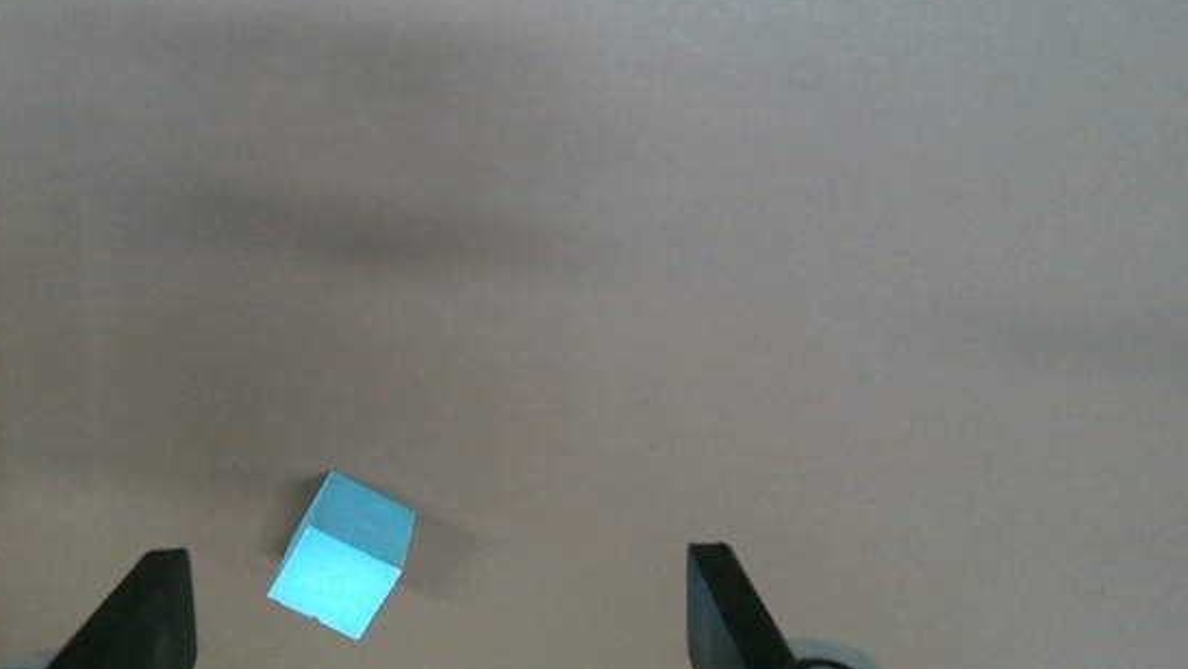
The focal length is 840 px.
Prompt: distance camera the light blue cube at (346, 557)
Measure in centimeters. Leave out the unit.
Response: 48.1

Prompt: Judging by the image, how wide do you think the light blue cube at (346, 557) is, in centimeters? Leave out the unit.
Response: 6.3

